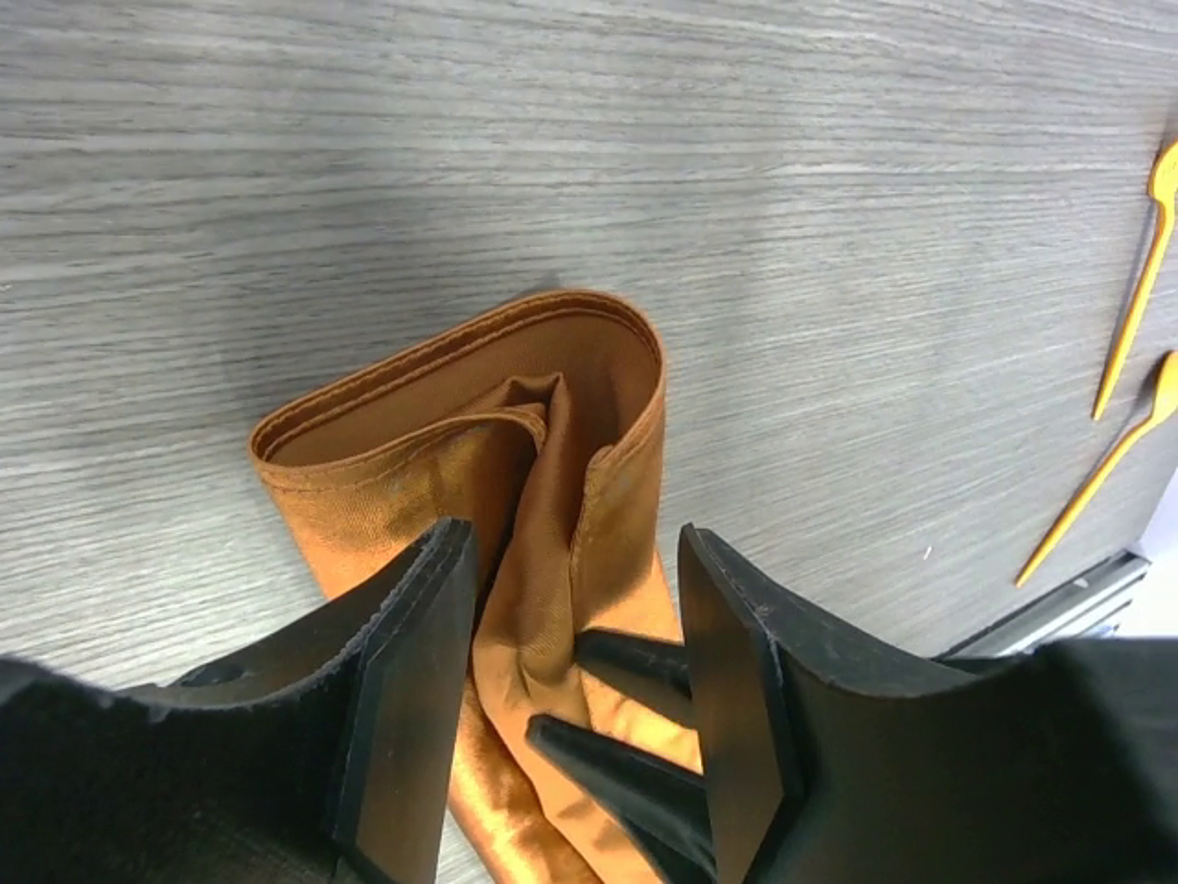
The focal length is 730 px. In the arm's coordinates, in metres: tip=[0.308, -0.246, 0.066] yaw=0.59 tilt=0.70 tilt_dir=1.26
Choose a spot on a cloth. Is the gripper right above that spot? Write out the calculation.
Cloth: at (518, 424)
Where the gripper would land: (500, 470)
Error right in the picture ≈ 0.005 m
Error up in the picture ≈ 0.011 m
Picture right, in the arm's axes = (cos(yaw), sin(yaw)) = (cos(0.59), sin(0.59)) = (0.831, 0.556)
Picture up, in the arm's axes = (-sin(yaw), cos(yaw)) = (-0.556, 0.831)
Move = error right × picture right + error up × picture up = 0.005 × (0.831, 0.556) + 0.011 × (-0.556, 0.831) = (-0.002, 0.012) m
Target = tip + move = (0.308, -0.246) + (-0.002, 0.012) = (0.306, -0.234) m
Length of the move = √((-0.002)² + 0.012²) = 0.012 m
Lined up (within 0.02 m)? 0.012 < 0.02, so yes
